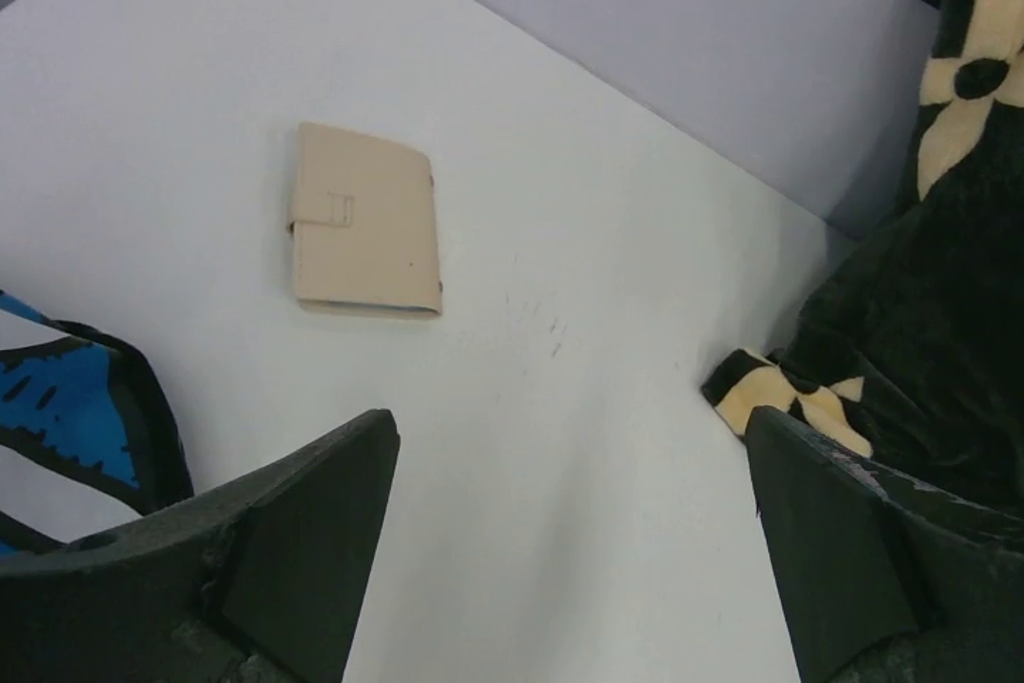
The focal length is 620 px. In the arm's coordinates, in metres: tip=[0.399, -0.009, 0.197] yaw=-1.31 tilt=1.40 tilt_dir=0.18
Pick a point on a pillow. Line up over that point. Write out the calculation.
Pillow: pixel (1019, 285)
Spot straight below the gripper: (406, 548)
Offset right in the picture ≈ 0.322 m
Offset up in the picture ≈ 0.154 m
Picture right, in the arm's axes = (cos(yaw), sin(yaw)) = (cos(-1.31), sin(-1.31)) = (0.258, -0.966)
Picture up, in the arm's axes = (-sin(yaw), cos(yaw)) = (0.966, 0.258)
Move = offset right × picture right + offset up × picture up = 0.322 × (0.258, -0.966) + 0.154 × (0.966, 0.258) = (0.232, -0.271) m
Goal = tip + move = (0.399, -0.009) + (0.232, -0.271) = (0.631, -0.280) m
Length of the move = √(0.232² + (-0.271)²) = 0.357 m
Lined up before moving (within 0.02 m)? 0.357 ≥ 0.02, so no
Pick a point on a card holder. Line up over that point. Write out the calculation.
Card holder: pixel (364, 238)
Spot straight below the gripper: (406, 548)
Offset right in the picture ≈ -0.048 m
Offset up in the picture ≈ 0.151 m
Picture right, in the arm's axes = (cos(yaw), sin(yaw)) = (cos(-1.31), sin(-1.31)) = (0.258, -0.966)
Picture up, in the arm's axes = (-sin(yaw), cos(yaw)) = (0.966, 0.258)
Move = offset right × picture right + offset up × picture up = -0.048 × (0.258, -0.966) + 0.151 × (0.966, 0.258) = (0.133, 0.085) m
Goal = tip + move = (0.399, -0.009) + (0.133, 0.085) = (0.532, 0.076) m
Length of the move = √(0.133² + 0.085²) = 0.158 m
Lined up before moving (within 0.02 m)? 0.158 ≥ 0.02, so no
